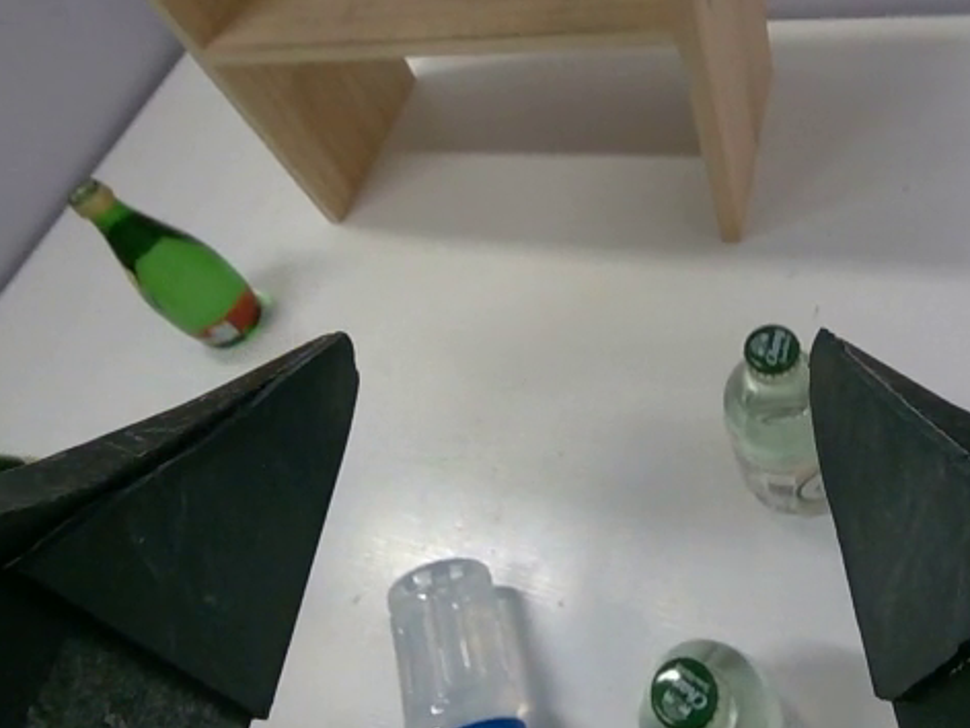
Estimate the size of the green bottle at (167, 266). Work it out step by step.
Real span ~ 18.3 cm
Endpoints: (75, 189), (249, 334)
Apparent span = sqrt((249 - 75)**2 + (334 - 189)**2) = 226 px
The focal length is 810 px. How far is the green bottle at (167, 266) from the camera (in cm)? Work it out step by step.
Depth = focal length * real span / apparent span = 810 * 18.3 / 226 = 65.6 cm
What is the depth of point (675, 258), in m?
0.650
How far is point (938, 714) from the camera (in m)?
0.090
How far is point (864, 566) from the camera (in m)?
0.116
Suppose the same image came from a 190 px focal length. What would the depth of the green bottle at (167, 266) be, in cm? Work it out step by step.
Depth = focal length * real span / apparent span = 190 * 18.3 / 226 = 15.4 cm
